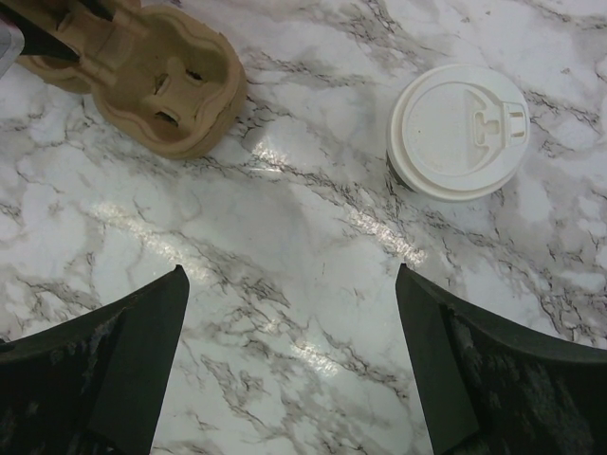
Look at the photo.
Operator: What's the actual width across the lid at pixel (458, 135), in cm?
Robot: 8.3 centimeters
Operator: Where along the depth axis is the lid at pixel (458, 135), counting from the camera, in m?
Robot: 0.232 meters
